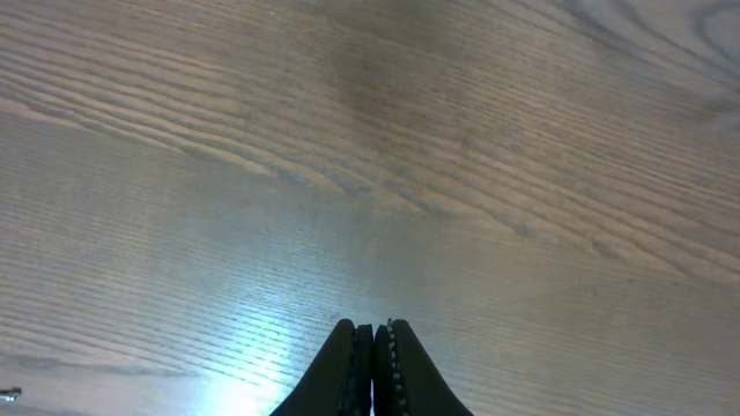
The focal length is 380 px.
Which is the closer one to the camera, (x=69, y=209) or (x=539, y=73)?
(x=69, y=209)

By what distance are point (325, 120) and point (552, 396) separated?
1.095 ft

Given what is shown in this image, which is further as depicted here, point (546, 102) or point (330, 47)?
point (546, 102)

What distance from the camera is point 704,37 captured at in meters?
0.366

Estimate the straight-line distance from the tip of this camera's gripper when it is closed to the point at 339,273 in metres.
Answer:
0.238

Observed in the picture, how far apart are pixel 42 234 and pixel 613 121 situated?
514 millimetres

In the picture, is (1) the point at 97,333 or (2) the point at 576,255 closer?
(1) the point at 97,333

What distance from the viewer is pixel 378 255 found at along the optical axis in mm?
334

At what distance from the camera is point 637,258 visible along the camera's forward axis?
36.2cm

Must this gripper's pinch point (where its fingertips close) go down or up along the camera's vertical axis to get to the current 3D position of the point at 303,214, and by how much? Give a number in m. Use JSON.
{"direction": "up", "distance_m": 0.029}

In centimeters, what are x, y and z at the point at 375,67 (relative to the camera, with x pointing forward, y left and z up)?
(33.1, -0.2, 12.4)

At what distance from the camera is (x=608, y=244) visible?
358mm

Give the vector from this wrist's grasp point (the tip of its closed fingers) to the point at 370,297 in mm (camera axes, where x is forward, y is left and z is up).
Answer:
(239, 1, -45)

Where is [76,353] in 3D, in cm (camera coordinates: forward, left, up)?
(30.8, 24.6, -12.0)

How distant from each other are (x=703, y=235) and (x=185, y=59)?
1.681 ft

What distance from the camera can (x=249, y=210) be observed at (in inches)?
12.64

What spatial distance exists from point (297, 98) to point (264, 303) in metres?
0.179

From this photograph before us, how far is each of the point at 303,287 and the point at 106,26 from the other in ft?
0.890

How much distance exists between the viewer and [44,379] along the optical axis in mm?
306

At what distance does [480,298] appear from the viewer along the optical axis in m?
0.345

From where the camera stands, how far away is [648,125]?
361 mm

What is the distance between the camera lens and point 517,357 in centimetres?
35.1

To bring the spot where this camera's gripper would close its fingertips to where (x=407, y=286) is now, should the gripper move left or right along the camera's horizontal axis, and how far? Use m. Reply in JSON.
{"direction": "right", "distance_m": 0.032}

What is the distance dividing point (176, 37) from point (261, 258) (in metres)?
0.199

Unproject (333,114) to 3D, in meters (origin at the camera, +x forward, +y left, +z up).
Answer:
(0.328, 0.034, 0.082)
